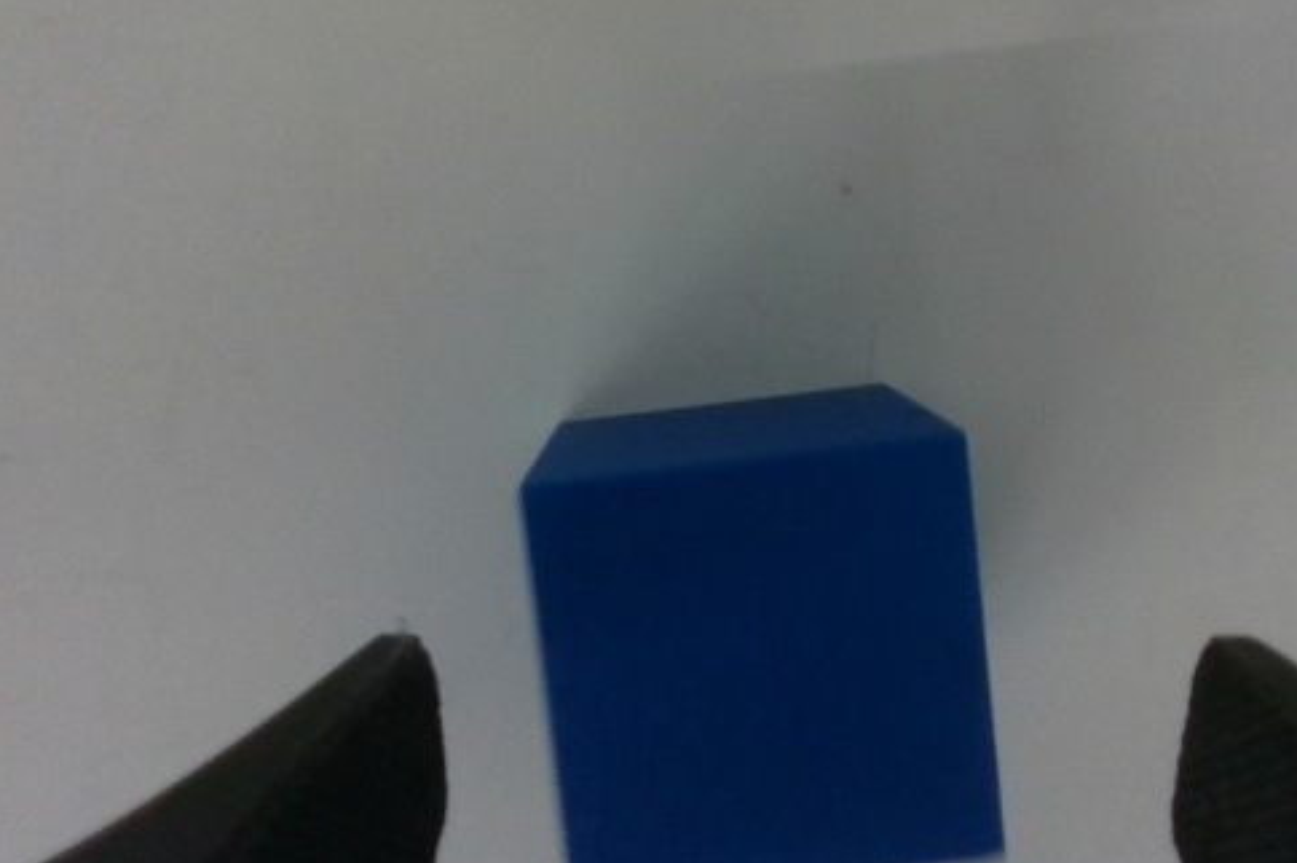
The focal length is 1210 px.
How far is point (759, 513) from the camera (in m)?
0.123
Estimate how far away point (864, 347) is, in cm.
17.7
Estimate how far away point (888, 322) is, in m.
0.177
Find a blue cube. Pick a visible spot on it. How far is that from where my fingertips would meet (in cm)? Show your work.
Where the fingertips would meet: at (802, 745), depth ≈ 11.9 cm
Blue cube: at (754, 542), depth ≈ 12.3 cm
Forward = object depth - fingertip depth = 12.3 - 11.9 = 0.4 cm
Right of the fingertips ≈ -0.5 cm
Down from the fingertips ≈ -1.9 cm
Total distance = √(forward² + right² + down²) = √(0.4² + (-0.5)² + (-1.9)²) = 2.0 cm
